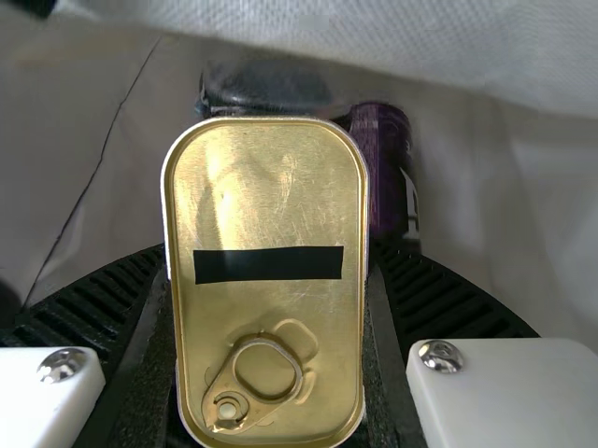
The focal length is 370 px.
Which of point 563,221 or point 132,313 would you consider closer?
point 132,313

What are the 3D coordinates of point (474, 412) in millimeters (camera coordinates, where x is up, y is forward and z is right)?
(-28, 54, 26)

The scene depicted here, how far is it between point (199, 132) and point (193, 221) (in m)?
0.02

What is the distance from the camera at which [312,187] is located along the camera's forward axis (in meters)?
0.10

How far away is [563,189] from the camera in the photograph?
254 mm

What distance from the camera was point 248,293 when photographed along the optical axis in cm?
10.1

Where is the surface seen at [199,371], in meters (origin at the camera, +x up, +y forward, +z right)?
(-0.041, 0.102, -0.028)

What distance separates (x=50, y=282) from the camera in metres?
0.26

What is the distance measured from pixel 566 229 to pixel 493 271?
5.9 centimetres

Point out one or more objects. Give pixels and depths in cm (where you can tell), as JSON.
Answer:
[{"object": "purple can", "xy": [380, 172]}, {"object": "SPAM tin", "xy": [265, 201], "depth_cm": 9.9}]

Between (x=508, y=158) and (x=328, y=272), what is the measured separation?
23.0cm

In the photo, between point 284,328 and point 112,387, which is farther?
point 284,328

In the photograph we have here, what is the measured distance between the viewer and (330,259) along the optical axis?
0.331 ft

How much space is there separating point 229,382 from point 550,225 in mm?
242

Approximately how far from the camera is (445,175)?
26.7cm

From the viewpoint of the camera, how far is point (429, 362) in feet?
0.20

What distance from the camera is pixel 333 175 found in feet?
0.32

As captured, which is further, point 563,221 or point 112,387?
point 563,221
